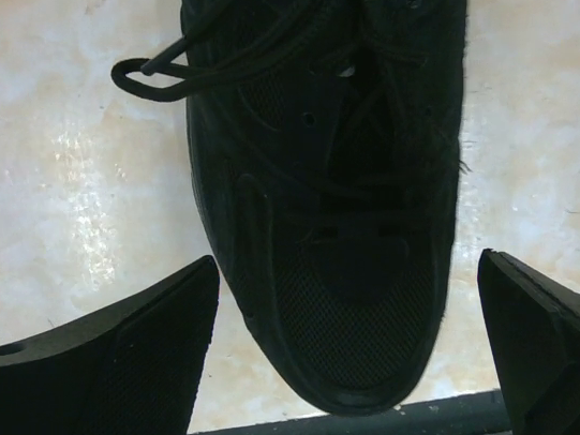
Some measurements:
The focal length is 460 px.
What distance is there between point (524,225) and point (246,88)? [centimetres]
15.5 centimetres
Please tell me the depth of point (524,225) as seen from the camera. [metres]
0.213 metres
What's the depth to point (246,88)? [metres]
0.133 metres
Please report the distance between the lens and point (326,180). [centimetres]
13.4 centimetres
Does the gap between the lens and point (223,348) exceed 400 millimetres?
no
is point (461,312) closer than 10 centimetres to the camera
no
